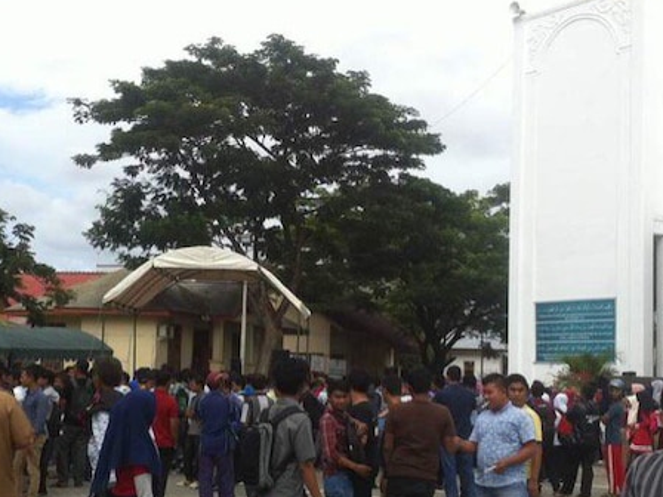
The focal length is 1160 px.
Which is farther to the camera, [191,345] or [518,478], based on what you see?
[191,345]

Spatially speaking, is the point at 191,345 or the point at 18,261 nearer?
the point at 18,261

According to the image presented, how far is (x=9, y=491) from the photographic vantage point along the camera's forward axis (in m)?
6.93

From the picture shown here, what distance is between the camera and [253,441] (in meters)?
7.33

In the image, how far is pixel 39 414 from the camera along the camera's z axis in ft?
44.9

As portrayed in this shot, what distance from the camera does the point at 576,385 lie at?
77.3 feet

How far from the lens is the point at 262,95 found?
29.5 m

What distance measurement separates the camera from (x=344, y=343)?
1642 inches

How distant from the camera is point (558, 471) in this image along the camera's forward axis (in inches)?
626

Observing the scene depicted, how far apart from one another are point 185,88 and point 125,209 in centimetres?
344

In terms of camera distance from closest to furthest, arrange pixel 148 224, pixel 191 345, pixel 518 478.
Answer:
pixel 518 478 → pixel 148 224 → pixel 191 345

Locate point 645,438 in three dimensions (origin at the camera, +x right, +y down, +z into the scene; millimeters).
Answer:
(3698, 2238, 13920)

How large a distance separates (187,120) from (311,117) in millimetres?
3425

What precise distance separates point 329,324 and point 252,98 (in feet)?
41.5

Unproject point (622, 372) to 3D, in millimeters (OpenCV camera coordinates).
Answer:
(6460, 2745, 26228)

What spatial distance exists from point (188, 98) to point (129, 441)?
22574 mm

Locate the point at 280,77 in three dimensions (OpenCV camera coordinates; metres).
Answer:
(-1.30, -4.35, 29.31)

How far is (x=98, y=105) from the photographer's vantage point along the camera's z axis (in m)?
29.6

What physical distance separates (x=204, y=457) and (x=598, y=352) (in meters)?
16.3

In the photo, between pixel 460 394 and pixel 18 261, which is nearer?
pixel 460 394

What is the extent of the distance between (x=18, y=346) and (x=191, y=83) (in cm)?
786

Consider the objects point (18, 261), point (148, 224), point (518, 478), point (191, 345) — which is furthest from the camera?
point (191, 345)

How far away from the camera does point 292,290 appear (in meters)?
29.0
